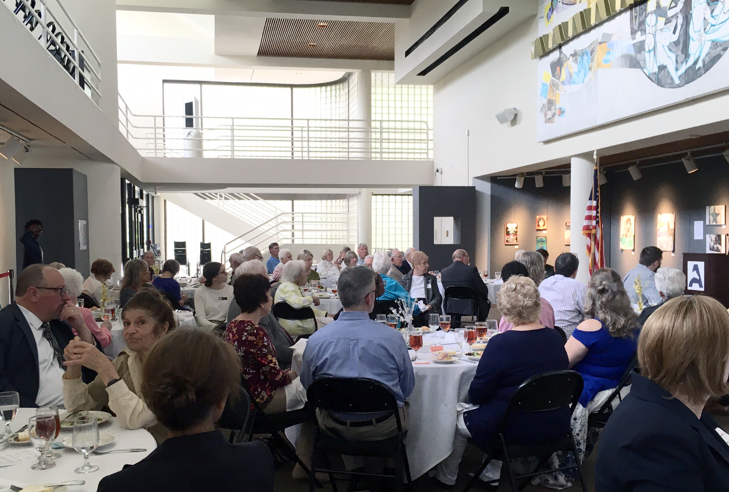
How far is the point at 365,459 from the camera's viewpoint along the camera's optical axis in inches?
147

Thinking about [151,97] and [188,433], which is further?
[151,97]

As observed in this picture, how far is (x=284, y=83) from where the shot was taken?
70.5 ft

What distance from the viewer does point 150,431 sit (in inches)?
111

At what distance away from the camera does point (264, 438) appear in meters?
4.69

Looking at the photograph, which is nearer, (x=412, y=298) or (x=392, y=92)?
(x=412, y=298)

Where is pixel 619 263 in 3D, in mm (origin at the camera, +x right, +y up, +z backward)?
(4978, -348, -12327)

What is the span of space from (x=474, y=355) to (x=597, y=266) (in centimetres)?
600

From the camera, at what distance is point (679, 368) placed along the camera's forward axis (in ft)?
5.30

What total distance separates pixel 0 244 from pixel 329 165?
761 centimetres

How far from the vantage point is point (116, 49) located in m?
12.0

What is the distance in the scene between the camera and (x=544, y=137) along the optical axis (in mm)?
10464

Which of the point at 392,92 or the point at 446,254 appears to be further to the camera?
the point at 392,92

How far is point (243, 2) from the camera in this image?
13.4m

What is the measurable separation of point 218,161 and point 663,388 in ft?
46.5

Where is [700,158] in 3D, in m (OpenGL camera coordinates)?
(5.48, 1.42, -10.36)

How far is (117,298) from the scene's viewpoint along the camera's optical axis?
274 inches

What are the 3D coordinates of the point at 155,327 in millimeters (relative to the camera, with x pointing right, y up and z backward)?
(-941, -367, -2783)

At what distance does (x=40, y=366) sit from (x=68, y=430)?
35.5 inches

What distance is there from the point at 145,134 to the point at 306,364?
45.8 ft

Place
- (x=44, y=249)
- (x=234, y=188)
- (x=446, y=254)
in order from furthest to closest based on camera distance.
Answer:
(x=234, y=188) > (x=446, y=254) > (x=44, y=249)

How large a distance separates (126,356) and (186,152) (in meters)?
17.4

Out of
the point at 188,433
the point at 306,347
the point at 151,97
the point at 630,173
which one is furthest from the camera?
the point at 151,97
